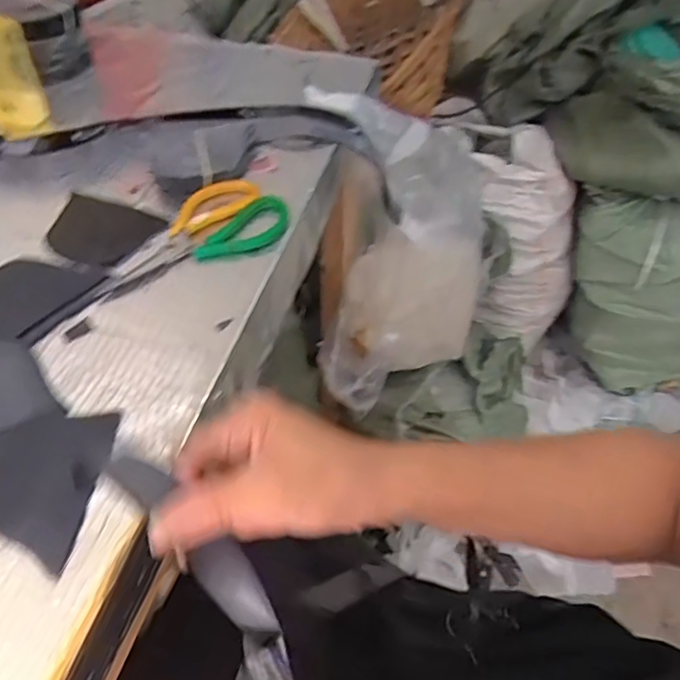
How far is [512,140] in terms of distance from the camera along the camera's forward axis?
3.923 feet

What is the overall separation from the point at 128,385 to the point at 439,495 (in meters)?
0.251

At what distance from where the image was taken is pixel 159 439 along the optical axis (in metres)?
0.410

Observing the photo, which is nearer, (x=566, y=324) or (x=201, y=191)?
(x=201, y=191)

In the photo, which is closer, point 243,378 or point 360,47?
point 243,378

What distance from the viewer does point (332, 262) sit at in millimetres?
868

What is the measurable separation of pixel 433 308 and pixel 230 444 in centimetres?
72.5

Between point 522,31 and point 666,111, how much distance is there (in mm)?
385

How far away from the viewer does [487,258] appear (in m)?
1.093

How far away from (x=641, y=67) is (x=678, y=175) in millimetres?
209

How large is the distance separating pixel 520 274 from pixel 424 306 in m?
0.343

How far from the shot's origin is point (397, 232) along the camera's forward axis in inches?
33.33

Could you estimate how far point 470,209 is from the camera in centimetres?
97.2

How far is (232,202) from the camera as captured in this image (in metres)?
0.580

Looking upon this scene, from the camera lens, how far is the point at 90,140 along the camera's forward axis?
0.625 m

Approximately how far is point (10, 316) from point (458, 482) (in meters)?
0.384

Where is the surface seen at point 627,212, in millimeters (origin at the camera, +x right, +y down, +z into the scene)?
(539, -239, 1140)

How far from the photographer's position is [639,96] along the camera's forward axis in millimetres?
1047

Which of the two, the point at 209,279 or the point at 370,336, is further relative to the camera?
the point at 370,336

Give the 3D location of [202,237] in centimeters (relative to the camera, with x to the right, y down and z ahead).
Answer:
(-13.0, -9.6, 55.1)

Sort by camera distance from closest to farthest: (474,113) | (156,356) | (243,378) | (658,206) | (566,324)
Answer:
(156,356) < (243,378) < (658,206) < (474,113) < (566,324)

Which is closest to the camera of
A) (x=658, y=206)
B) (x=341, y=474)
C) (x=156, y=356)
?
(x=341, y=474)

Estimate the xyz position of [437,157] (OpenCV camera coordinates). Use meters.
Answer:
(0.137, -0.259, 0.849)
